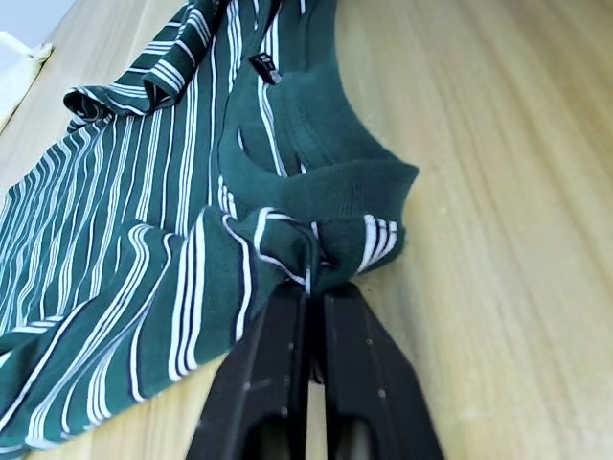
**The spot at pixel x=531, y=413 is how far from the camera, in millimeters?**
89 millimetres.

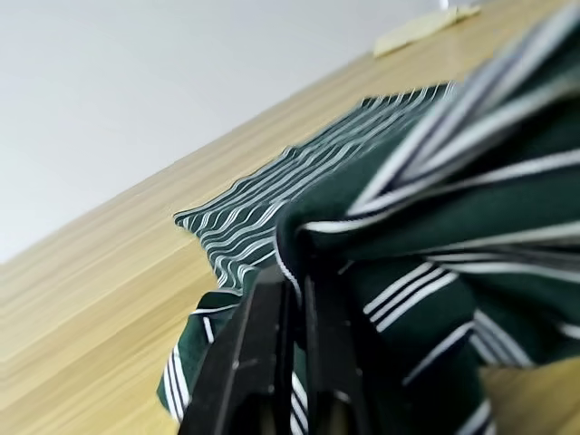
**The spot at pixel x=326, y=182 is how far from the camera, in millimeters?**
86 millimetres.

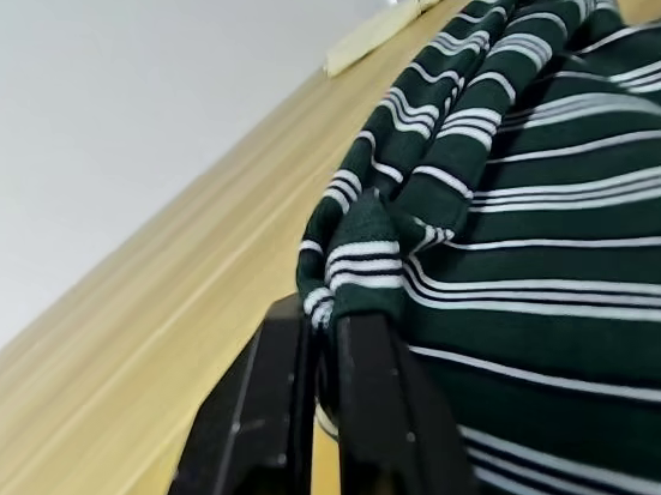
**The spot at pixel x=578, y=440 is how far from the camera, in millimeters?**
62 millimetres.

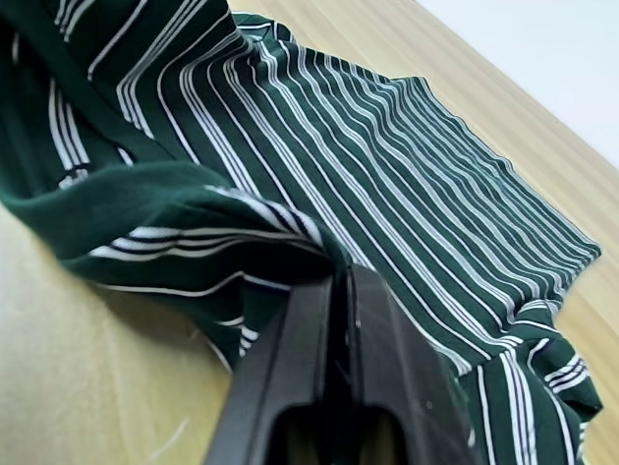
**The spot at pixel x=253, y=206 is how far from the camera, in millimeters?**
83 millimetres.

